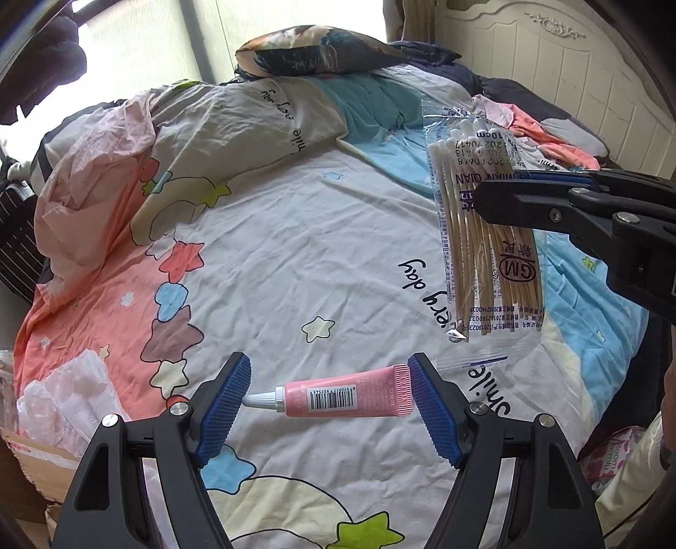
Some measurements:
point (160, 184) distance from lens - 35.2 centimeters
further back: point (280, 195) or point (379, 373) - point (280, 195)
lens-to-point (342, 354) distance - 24.7 centimeters
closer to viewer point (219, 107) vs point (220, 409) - point (220, 409)
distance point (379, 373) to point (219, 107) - 50.4 centimeters
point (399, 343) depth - 24.7 centimeters
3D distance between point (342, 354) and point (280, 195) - 27.4 centimeters
